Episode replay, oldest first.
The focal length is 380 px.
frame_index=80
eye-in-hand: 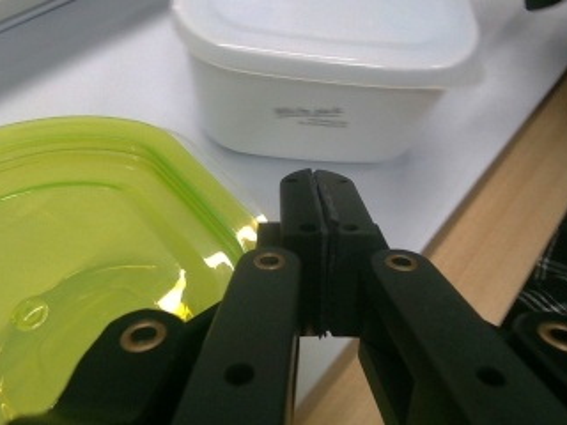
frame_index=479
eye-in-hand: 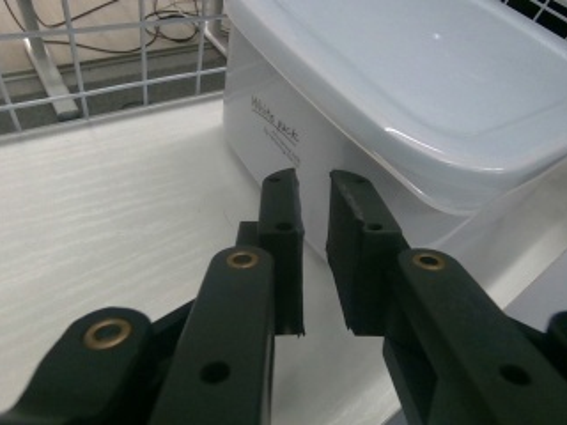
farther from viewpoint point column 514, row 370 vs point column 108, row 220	point column 108, row 220
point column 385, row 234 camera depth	0.079 m
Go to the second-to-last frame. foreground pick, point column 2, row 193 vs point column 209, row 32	point column 209, row 32
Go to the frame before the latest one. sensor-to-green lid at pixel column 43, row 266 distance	0.138 m
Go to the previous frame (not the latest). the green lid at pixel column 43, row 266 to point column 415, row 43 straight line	0.153 m
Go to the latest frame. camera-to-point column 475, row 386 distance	0.047 m
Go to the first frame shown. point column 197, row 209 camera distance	0.162 m
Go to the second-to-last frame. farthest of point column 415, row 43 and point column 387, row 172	point column 387, row 172
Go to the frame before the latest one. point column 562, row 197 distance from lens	0.207 m
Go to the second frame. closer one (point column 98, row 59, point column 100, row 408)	point column 100, row 408
